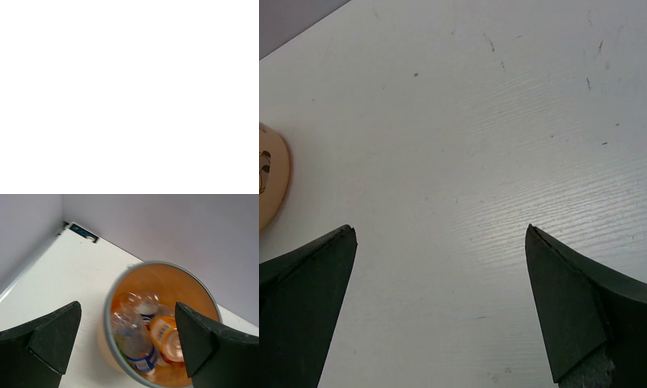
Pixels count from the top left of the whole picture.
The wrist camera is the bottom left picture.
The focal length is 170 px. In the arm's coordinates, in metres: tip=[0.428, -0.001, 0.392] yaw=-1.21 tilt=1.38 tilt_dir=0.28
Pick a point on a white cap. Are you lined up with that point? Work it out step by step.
White cap: at (147, 308)
Spot straight below the gripper: (82, 351)
Error right in the image: about 0.117 m
Error up in the image: about 0.080 m
Image right, in the arm's axes = (cos(yaw), sin(yaw)) = (cos(-1.21), sin(-1.21)) = (0.353, -0.936)
Image up, in the arm's axes = (-sin(yaw), cos(yaw)) = (0.936, 0.353)
Move = error right * image right + error up * image up = 0.117 * (0.353, -0.936) + 0.080 * (0.936, 0.353) = (0.116, -0.081) m
Goal = tip + move = (0.428, -0.001) + (0.116, -0.081) = (0.544, -0.082) m
Distance to move = sqrt(0.116^2 + (-0.081)^2) = 0.141 m
Lined up (within 0.02 m)? 0.141 >= 0.02, so no
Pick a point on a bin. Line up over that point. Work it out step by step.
Bin: at (109, 311)
Spot straight below the gripper: (82, 351)
Error right in the image: about 0.013 m
Error up in the image: about 0.038 m
Image right, in the arm's axes = (cos(yaw), sin(yaw)) = (cos(-1.21), sin(-1.21)) = (0.353, -0.936)
Image up, in the arm's axes = (-sin(yaw), cos(yaw)) = (0.936, 0.353)
Move = error right * image right + error up * image up = 0.013 * (0.353, -0.936) + 0.038 * (0.936, 0.353) = (0.040, 0.001) m
Goal = tip + move = (0.428, -0.001) + (0.040, 0.001) = (0.468, 0.000) m
Distance to move = sqrt(0.040^2 + 0.001^2) = 0.040 m
Lined up before the move (within 0.02 m)? 0.040 >= 0.02, so no
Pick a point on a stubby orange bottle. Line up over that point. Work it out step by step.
Stubby orange bottle: at (165, 337)
Spot straight below the gripper: (82, 351)
Error right in the image: about 0.132 m
Error up in the image: about 0.008 m
Image right, in the arm's axes = (cos(yaw), sin(yaw)) = (cos(-1.21), sin(-1.21)) = (0.353, -0.936)
Image up, in the arm's axes = (-sin(yaw), cos(yaw)) = (0.936, 0.353)
Move = error right * image right + error up * image up = 0.132 * (0.353, -0.936) + 0.008 * (0.936, 0.353) = (0.054, -0.121) m
Goal = tip + move = (0.428, -0.001) + (0.054, -0.121) = (0.482, -0.122) m
Distance to move = sqrt(0.054^2 + (-0.121)^2) = 0.133 m
Lined up before the move (within 0.02 m)? 0.133 >= 0.02, so no
